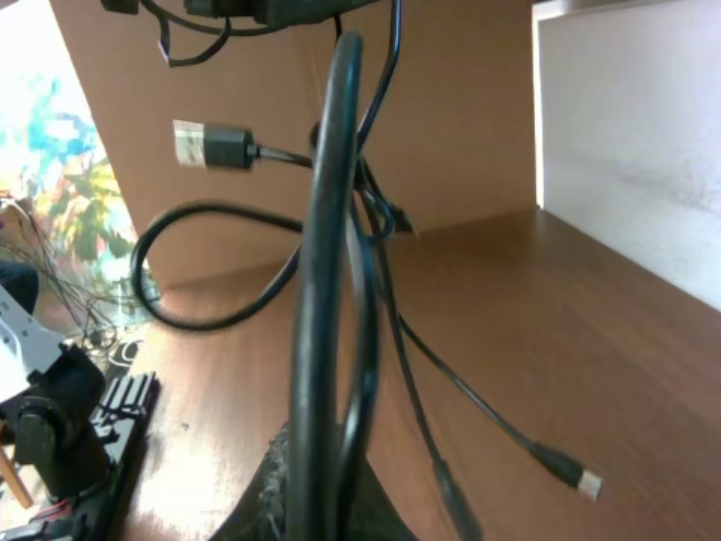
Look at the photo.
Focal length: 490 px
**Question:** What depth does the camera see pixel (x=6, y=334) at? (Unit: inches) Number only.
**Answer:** 15.6

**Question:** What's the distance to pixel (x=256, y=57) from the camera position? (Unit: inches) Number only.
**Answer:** 33.7

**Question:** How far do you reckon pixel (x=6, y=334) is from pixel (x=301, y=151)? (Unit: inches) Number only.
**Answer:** 25.3

